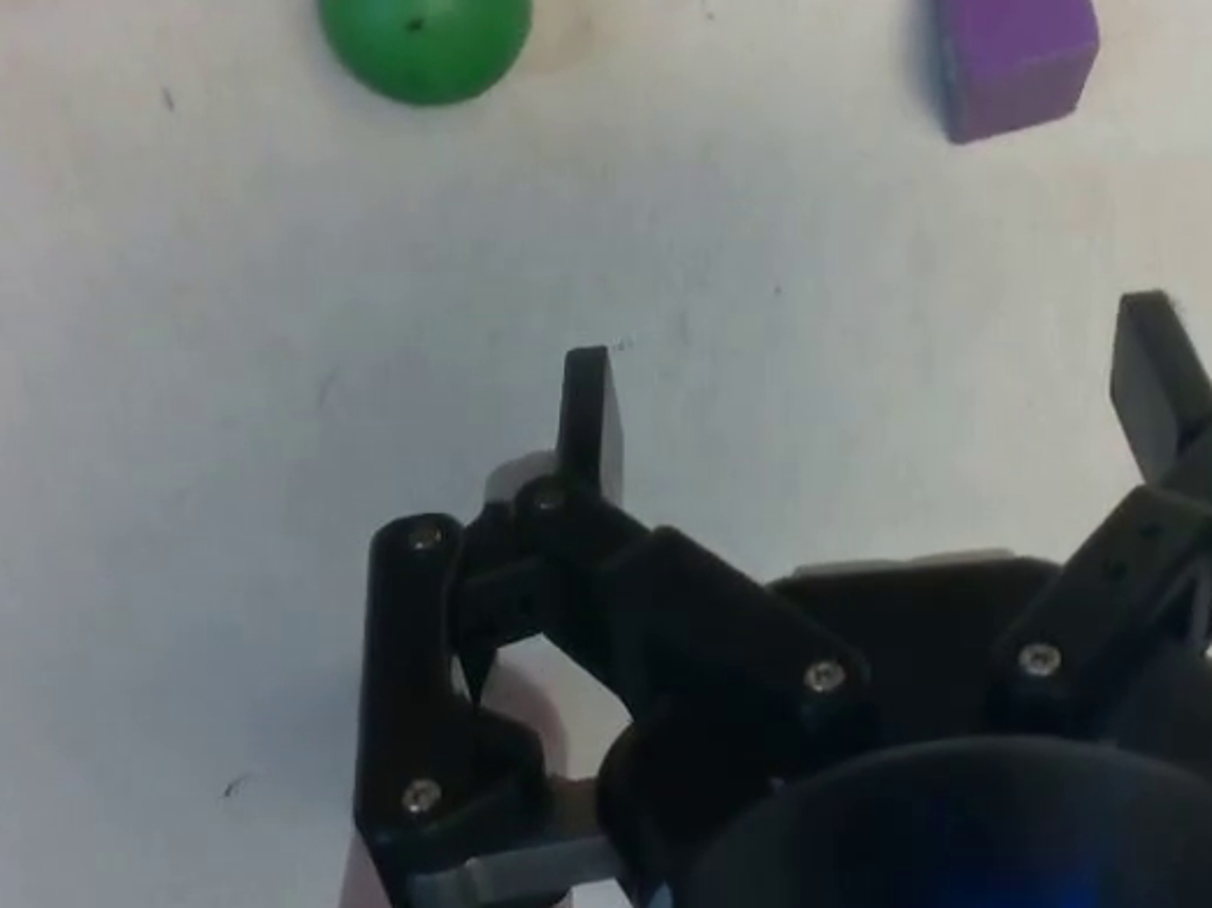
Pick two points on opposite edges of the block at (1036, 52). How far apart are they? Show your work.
Physical span ~ 3.3 cm
Endpoints: (942, 62), (1097, 46)
Span in pixels = sqrt((1097 - 942)**2 + (62 - 46)**2) = 156 px
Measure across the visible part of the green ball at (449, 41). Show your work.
Physical span ~ 4.0 cm
Endpoints: (330, 41), (525, 41)
Span in pixels = 525 - 330 = 195 px
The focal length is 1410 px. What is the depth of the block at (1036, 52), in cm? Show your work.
Depth = focal length * physical span / span in pixels = 1410 * 3.3 / 156 = 29.8 cm
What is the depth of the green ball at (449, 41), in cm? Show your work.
Depth = focal length * physical span / span in pixels = 1410 * 4.0 / 195 = 28.9 cm
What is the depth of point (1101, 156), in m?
0.348
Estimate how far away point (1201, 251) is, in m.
0.367
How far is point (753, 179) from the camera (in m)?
0.349
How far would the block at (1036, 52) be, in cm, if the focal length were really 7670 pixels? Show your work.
Depth = focal length * physical span / span in pixels = 7670 * 3.3 / 156 = 162.2 cm
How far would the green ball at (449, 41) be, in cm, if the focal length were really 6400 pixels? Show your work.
Depth = focal length * physical span / span in pixels = 6400 * 4.0 / 195 = 131.3 cm
